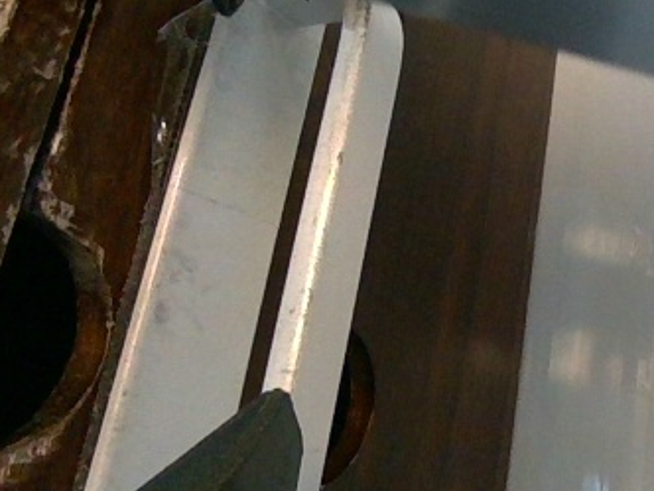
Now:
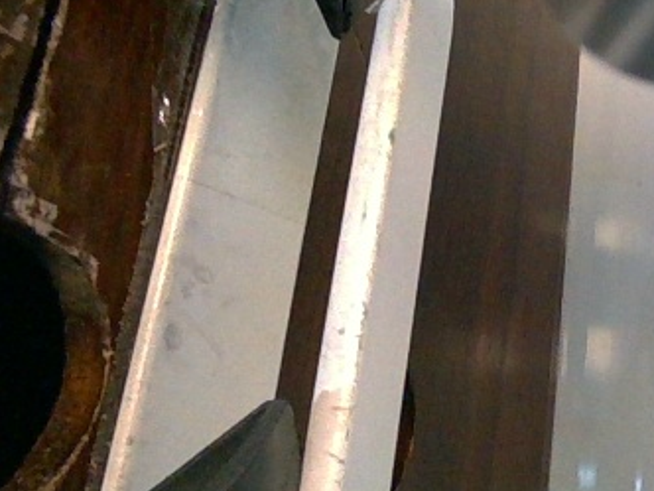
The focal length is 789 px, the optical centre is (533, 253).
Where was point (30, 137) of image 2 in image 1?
[55, 152]
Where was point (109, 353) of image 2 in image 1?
[111, 324]
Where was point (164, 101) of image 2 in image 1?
[162, 125]
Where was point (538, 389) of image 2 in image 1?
[500, 385]
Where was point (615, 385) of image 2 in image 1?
[572, 384]
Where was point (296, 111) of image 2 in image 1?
[272, 134]
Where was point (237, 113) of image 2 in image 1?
[221, 135]
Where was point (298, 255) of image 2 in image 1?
[269, 252]
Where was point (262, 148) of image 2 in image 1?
[242, 164]
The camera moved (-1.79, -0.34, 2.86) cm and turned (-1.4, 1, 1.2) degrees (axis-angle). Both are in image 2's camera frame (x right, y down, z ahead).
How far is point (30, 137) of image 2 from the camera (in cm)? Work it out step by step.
In image 1: (55, 152)
Lens distortion: small
Without the rotation = (55, 152) rotated by (1.4, -1, -1.2) degrees = (32, 141)
Parallax in y = 141 − 137 = 4 px, too small to triangulate
Depth by eye ≈ 10.3 cm
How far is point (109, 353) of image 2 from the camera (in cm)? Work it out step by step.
In image 1: (111, 324)
Lens distortion: small
Without the rotation = (111, 324) rotated by (1.4, -1, -1.2) degrees = (95, 314)
Parallax in y = 314 − 353 = -39 px
Pixels from centre = 314 − 253 = 61 px
Depth = (focal length × move down − pixels from centre × move ahead) / parallax = (789 × (-0.34) − 61 × 2.86) / (-39) = (-268.26 − 174.46) / (-39) = -442.72 / (-39) = 11.4 cm
